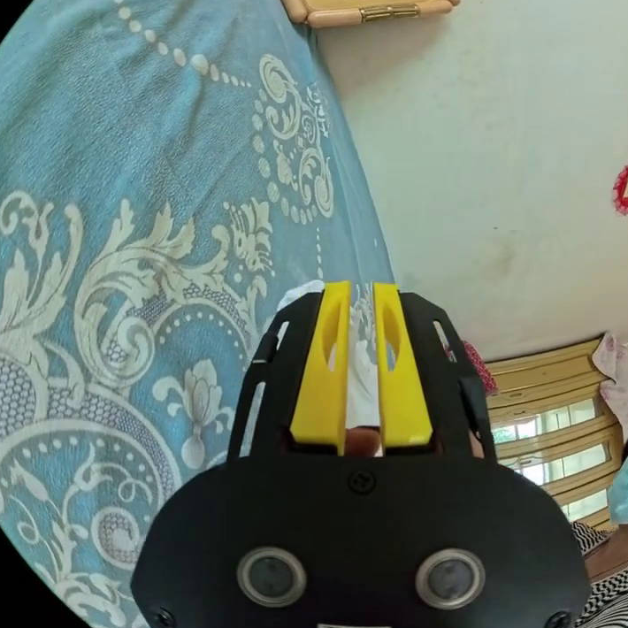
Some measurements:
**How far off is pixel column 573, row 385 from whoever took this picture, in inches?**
about 58.8 inches

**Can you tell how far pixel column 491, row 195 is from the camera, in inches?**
about 30.8 inches

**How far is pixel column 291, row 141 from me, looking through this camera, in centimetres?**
about 33.8 centimetres

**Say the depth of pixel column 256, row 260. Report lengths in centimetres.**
about 25.9 centimetres

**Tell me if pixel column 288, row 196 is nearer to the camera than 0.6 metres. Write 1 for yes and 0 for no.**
1

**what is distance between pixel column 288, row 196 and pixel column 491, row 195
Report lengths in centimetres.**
about 94.6 centimetres

